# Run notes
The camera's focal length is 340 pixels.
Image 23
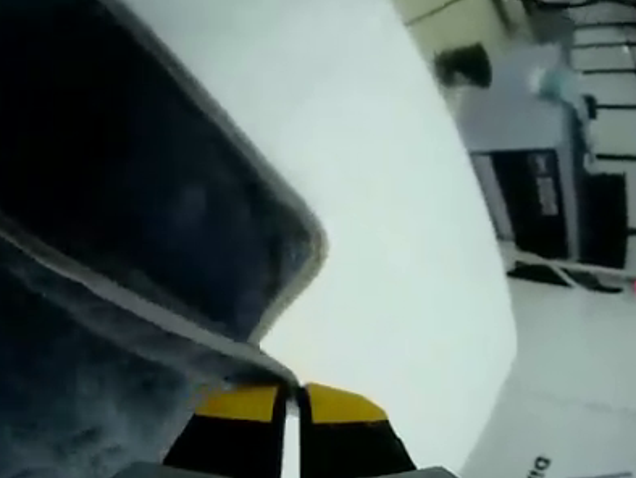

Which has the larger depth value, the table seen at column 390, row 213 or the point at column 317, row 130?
the table seen at column 390, row 213
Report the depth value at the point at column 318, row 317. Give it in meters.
0.22 m
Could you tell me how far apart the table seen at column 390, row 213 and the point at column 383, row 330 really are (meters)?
0.09 m
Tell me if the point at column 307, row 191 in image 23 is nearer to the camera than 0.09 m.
no
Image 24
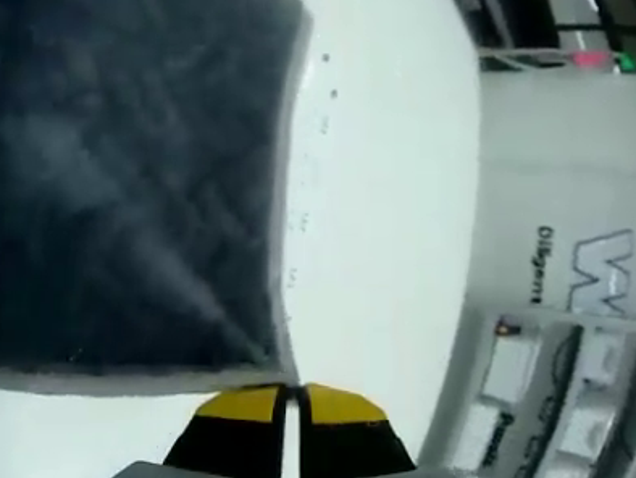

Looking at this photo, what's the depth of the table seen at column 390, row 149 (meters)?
0.37 m
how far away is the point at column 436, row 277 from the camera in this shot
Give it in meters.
0.54 m
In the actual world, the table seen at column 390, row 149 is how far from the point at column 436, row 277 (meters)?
0.26 m
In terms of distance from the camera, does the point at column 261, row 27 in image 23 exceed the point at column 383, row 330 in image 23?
no
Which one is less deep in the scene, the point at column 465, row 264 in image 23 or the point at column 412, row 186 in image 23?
the point at column 412, row 186 in image 23
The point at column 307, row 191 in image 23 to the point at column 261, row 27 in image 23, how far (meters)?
0.10 m
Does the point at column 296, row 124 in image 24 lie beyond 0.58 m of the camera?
no
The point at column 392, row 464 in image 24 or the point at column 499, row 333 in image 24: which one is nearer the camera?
the point at column 392, row 464 in image 24
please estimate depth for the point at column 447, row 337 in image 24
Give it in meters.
0.67 m
